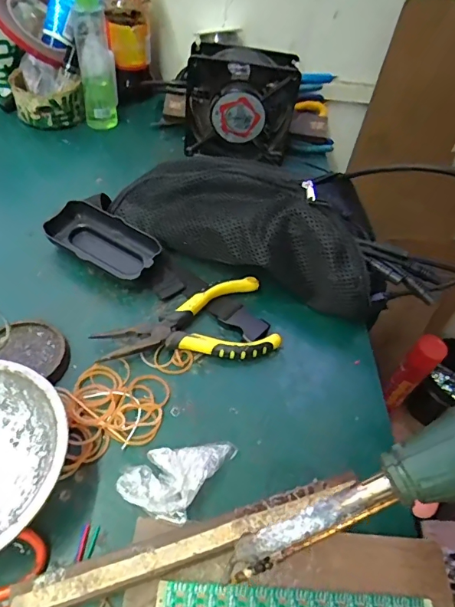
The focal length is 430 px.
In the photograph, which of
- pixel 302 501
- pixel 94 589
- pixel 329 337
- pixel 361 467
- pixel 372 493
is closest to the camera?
pixel 372 493

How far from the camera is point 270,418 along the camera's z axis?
0.335 meters

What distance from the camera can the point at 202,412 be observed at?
0.332 m

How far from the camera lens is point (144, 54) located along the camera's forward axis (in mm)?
561

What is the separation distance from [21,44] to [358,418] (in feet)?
1.785

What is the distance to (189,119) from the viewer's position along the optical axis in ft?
1.675

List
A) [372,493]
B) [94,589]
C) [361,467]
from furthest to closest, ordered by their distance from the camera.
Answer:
[361,467]
[94,589]
[372,493]

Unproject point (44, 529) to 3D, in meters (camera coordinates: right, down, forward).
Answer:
(-0.117, 0.144, 0.272)

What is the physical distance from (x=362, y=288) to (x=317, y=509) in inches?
8.15

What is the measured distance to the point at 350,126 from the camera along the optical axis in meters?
0.697

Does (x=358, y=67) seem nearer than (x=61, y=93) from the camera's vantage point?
No

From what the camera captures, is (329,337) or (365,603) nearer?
(365,603)

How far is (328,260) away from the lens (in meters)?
0.373

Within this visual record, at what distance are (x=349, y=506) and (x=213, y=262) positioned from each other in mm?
259

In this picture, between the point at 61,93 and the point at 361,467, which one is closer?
the point at 361,467

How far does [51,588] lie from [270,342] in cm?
22.2

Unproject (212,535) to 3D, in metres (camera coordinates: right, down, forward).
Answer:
(-0.009, 0.140, 0.259)

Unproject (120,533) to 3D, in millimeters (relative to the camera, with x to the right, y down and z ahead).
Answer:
(-69, 148, 276)

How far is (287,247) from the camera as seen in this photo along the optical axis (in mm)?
384

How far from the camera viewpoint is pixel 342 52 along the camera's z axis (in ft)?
2.023

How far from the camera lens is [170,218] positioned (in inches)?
16.08

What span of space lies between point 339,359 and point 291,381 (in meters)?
0.052

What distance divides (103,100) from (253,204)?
0.287m
